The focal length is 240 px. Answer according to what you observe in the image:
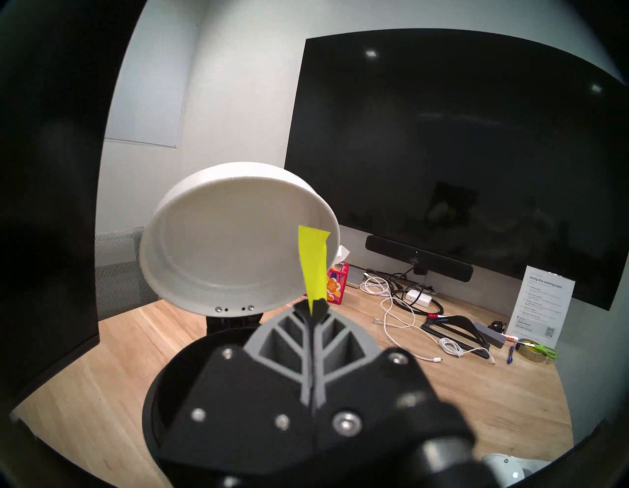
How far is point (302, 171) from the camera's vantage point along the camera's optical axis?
4.187ft

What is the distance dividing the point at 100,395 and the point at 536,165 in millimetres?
1388

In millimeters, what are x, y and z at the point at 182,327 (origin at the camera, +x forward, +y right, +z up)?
(562, -324, -211)

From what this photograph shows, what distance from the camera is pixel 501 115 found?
30.59 inches

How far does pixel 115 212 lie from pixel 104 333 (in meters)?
1.84

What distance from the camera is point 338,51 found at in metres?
1.07

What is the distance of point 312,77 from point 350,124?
35.3cm

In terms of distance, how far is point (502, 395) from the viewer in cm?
49.6

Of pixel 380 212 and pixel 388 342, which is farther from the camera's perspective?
pixel 380 212

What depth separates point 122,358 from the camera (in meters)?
0.42

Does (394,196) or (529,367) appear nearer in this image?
(529,367)

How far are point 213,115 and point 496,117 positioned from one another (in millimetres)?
1865

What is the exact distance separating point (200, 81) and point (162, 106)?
1.320 feet

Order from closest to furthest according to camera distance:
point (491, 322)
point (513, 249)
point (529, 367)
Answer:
point (529, 367)
point (513, 249)
point (491, 322)

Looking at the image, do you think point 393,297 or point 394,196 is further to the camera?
point 394,196

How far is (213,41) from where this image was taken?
1710 mm

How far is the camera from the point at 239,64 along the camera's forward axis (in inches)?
62.16

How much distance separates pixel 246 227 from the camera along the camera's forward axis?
0.761 feet

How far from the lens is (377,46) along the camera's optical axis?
0.97 metres

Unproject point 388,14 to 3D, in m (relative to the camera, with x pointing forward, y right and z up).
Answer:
(1.012, 0.391, 1.166)

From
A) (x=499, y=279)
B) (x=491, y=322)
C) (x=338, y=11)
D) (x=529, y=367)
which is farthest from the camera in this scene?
(x=338, y=11)

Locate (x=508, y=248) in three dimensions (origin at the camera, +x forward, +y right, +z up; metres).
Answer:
(0.839, 0.761, -0.024)

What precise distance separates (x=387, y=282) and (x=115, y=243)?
1.03m
